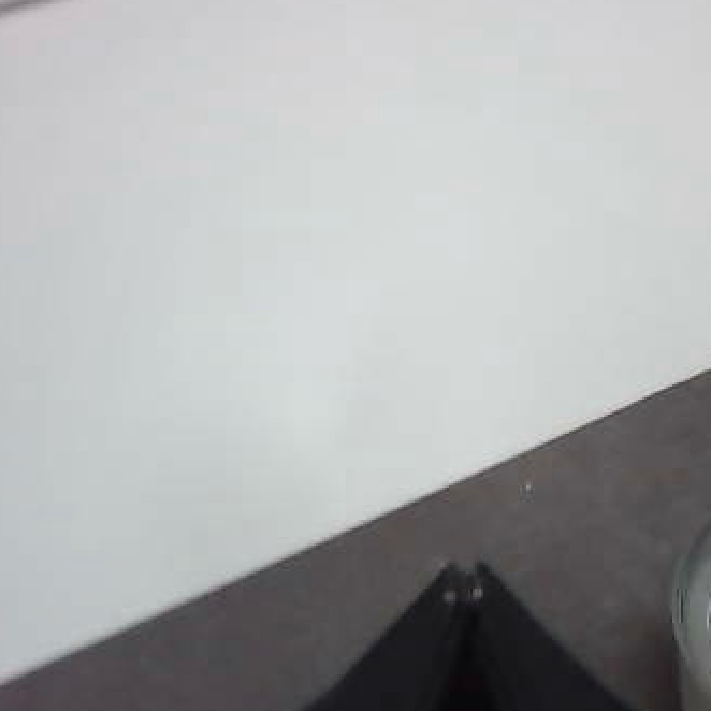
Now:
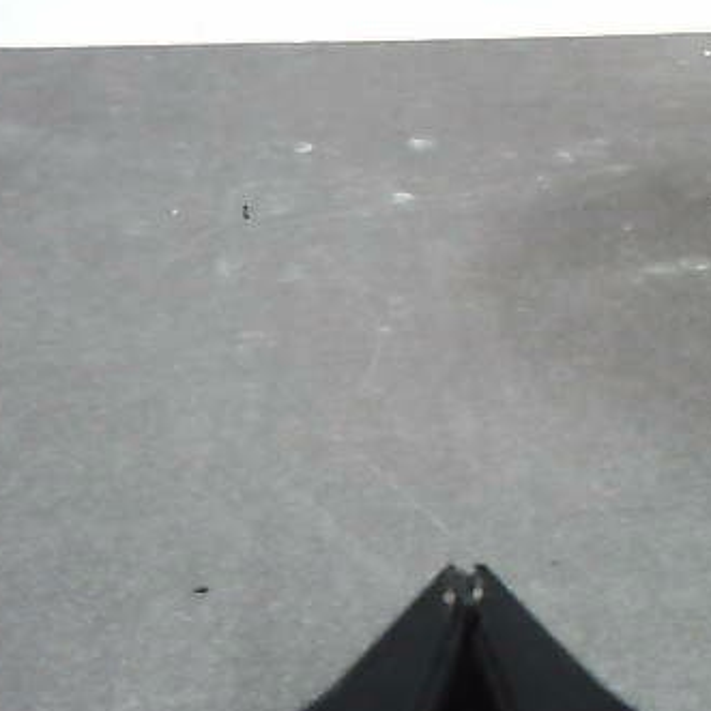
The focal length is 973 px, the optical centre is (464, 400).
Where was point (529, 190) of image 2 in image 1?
out of view
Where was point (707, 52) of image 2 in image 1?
[528, 482]
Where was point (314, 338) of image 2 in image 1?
out of view
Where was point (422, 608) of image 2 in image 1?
on the gripper
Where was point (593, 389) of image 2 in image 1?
out of view
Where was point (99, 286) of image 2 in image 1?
out of view
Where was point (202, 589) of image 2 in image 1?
out of view
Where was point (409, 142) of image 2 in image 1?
hidden
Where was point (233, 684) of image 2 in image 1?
out of view
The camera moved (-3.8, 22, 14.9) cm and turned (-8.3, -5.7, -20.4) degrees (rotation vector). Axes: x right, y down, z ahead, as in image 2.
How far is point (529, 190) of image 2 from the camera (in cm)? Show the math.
Same point in image 1: out of view, so can't triangulate
Estimated depth ≈ 49.3 cm
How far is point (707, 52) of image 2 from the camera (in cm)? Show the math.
Same point in image 1: (528, 482)
Lens distortion: small
With the camera's turn undone = (528, 482) rotated by (8.3, 5.7, 20.4) degrees = (616, 378)
Shift in y = 378 − 52 = 326 px
Pixels from centre = 378 − 400 = -22 px
Depth = (focal length × move down − pixels from centre × move ahead) ÷ shift = (973 × 22 − (-22) × 14.9) ÷ 326 = (21406 − (-327.8)) ÷ 326 = 21733.8 ÷ 326 = 66.7 cm
